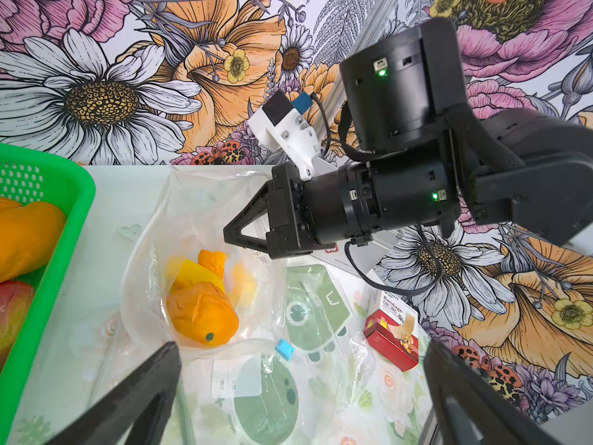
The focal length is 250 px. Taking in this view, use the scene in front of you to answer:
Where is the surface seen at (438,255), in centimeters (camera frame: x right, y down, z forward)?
(37.7, 8.1, 65.0)

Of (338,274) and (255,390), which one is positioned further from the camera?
(338,274)

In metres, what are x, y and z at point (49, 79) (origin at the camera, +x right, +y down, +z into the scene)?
(-0.369, -0.201, 0.381)

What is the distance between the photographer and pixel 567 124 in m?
0.134

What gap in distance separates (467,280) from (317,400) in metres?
0.465

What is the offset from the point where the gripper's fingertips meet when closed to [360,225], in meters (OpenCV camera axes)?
(0.048, -0.046, 0.104)

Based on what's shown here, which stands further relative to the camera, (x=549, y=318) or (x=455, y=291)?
(x=455, y=291)

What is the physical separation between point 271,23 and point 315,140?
41.7 cm

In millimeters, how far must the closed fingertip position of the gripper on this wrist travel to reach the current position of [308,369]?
383

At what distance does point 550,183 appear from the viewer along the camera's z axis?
0.440 ft

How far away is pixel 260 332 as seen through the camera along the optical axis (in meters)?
0.437

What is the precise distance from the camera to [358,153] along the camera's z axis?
0.202 meters

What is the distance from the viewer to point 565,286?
1.616ft

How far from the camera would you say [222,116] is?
601 mm

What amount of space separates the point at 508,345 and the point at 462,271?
0.591 ft

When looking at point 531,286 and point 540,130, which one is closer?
point 540,130

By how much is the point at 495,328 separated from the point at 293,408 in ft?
1.729

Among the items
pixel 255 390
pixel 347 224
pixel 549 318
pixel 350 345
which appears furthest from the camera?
pixel 549 318

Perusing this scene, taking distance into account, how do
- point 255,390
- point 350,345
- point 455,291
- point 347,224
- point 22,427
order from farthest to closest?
point 455,291 → point 350,345 → point 255,390 → point 22,427 → point 347,224

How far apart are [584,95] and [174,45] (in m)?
0.746

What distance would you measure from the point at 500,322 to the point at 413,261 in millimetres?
225

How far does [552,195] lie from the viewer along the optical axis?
0.138 meters

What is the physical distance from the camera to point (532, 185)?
137mm

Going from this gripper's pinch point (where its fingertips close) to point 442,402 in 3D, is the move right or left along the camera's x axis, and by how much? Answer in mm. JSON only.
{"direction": "right", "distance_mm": 46}

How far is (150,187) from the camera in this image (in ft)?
1.754

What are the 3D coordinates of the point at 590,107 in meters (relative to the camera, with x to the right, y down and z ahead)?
(0.535, -0.195, 0.428)

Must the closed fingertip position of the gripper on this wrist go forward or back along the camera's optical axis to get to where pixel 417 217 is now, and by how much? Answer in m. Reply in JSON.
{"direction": "forward", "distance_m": 0.090}
